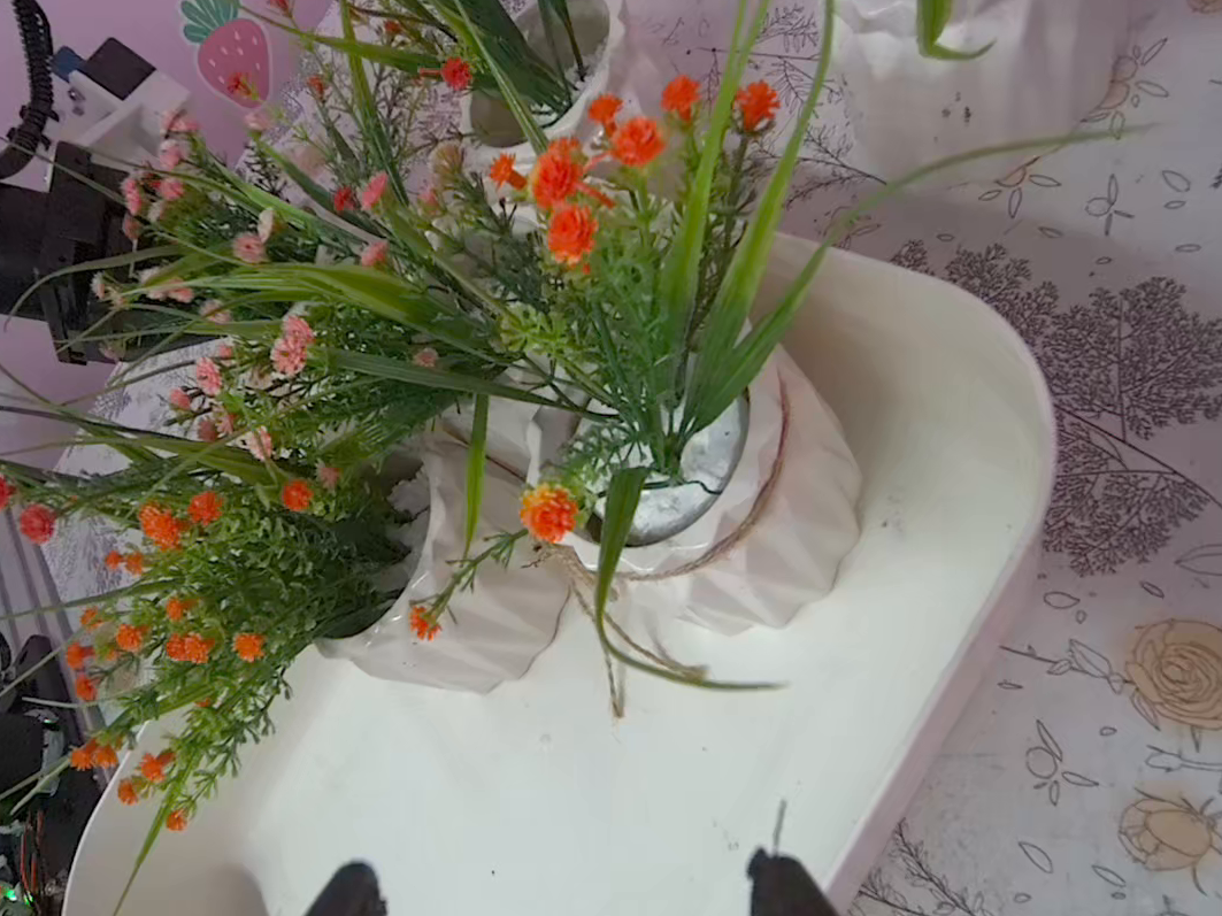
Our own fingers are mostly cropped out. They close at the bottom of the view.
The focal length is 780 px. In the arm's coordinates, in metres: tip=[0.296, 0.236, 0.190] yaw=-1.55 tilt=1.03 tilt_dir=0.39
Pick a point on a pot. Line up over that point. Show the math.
Pot: pixel (1037, 5)
Spot straight below the gripper: (875, 899)
Error right in the image ~ 0.098 m
Error up in the image ~ 0.219 m
Image right, in the arm's axes = (cos(yaw), sin(yaw)) = (cos(-1.55), sin(-1.55)) = (0.021, -1.000)
Image up, in the arm's axes = (-sin(yaw), cos(yaw)) = (1.000, 0.021)
Move = error right * image right + error up * image up = 0.098 * (0.021, -1.000) + 0.219 * (1.000, 0.021) = (0.221, -0.093) m
New position = tip + move = (0.296, 0.236) + (0.221, -0.093) = (0.517, 0.143) m
Distance to move = sqrt(0.221**2 + (-0.093)**2) = 0.240 m
Lined up before the move (within 0.02 m)? 0.240 >= 0.02, so no
